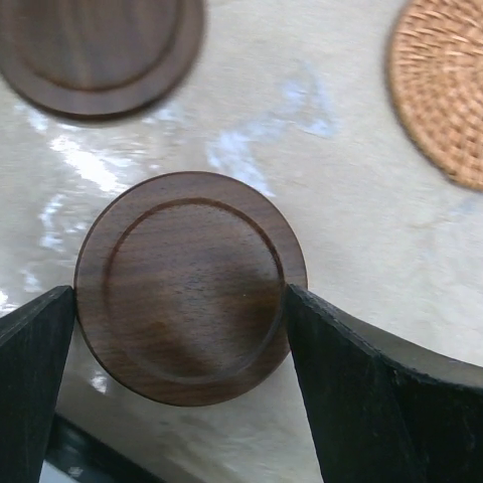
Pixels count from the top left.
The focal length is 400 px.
**fingers to the dark coaster at 187,264 how far
I need it in inches. Format: JSON**
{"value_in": 0.5}

**How distant is the woven coaster at 442,65 from the gripper fingertips (inches)? Format: JSON**
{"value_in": 5.7}

